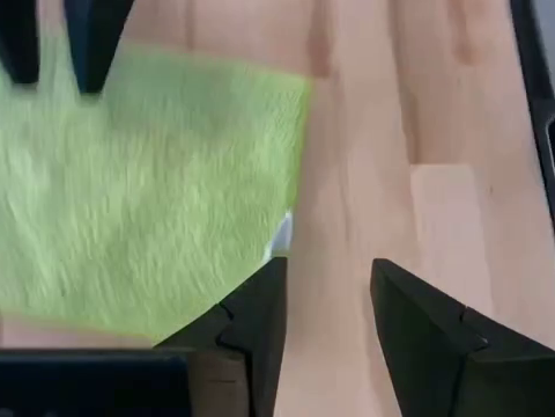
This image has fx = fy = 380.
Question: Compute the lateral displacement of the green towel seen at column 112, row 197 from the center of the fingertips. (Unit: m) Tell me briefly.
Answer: 0.110m to the left or so.

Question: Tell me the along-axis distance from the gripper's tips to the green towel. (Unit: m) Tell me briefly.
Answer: About 0.089m, forward only.

